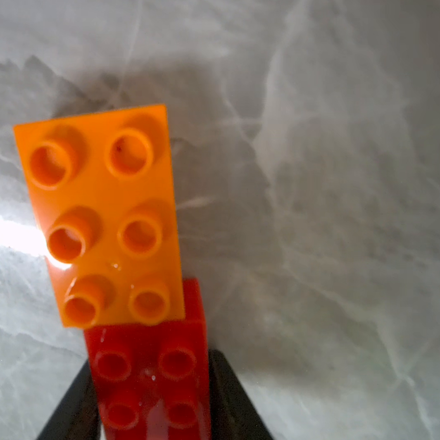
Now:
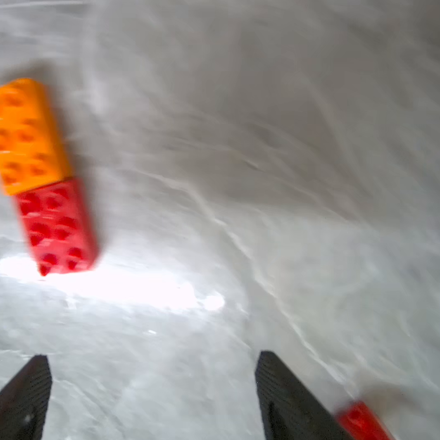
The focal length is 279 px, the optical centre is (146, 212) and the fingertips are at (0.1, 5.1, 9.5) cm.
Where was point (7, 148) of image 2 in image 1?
[90, 248]
